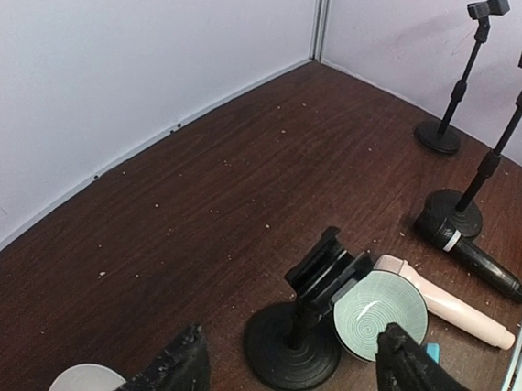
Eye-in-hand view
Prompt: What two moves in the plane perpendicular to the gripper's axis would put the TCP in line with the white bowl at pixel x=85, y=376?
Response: To center the white bowl at pixel x=85, y=376 on the tool axis, the gripper moves 21.3 cm to the left and 19.1 cm down.

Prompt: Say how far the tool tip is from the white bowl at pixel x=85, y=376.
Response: That's about 29.2 cm.

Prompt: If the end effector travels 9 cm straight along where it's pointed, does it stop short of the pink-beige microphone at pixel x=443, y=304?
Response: Yep

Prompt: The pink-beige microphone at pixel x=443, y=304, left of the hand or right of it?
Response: Easy: right.

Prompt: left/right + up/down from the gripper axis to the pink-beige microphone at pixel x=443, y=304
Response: It's 19.3 cm to the right and 19.7 cm down.

